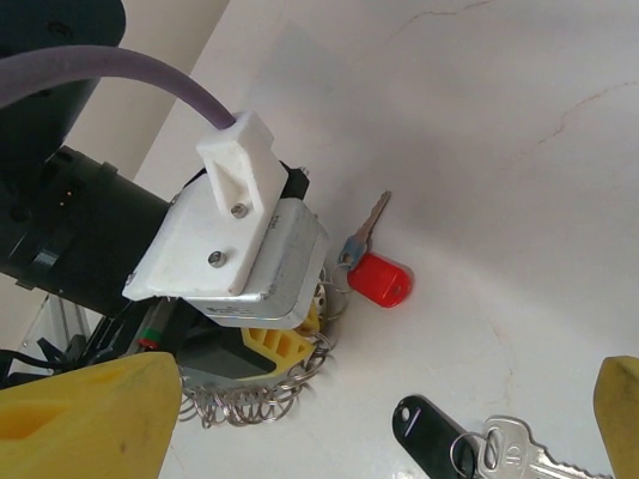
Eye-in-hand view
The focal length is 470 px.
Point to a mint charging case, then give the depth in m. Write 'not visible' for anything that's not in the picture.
not visible
